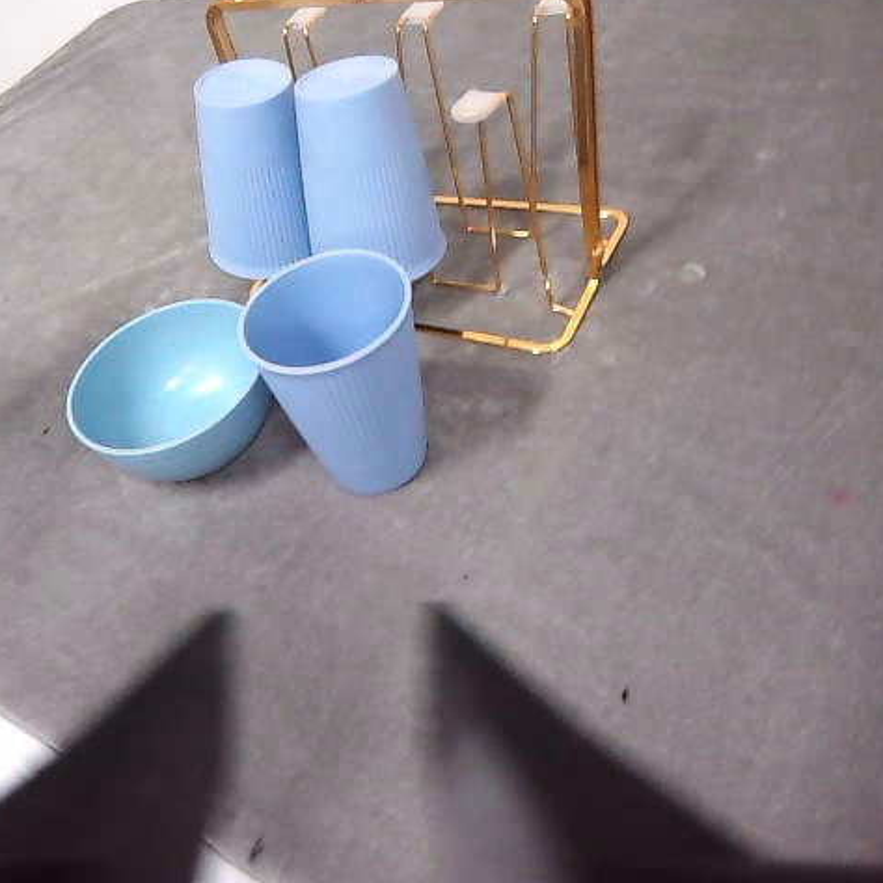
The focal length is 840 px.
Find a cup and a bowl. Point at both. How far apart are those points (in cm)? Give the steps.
Cup: pixel (328, 334), depth ~ 42.7 cm
Bowl: pixel (170, 399), depth ~ 51.8 cm
Gap in the image plane ~ 10.2 cm
Depth gap = 51.8 - 42.7 = 9.1 cm
Distance = sqrt(gap in the image plane**2 + depth gap**2) = sqrt(10.2**2 + 9.1**2) = 13.7 cm
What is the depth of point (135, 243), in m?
0.69
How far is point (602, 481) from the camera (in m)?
0.41
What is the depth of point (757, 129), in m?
0.55
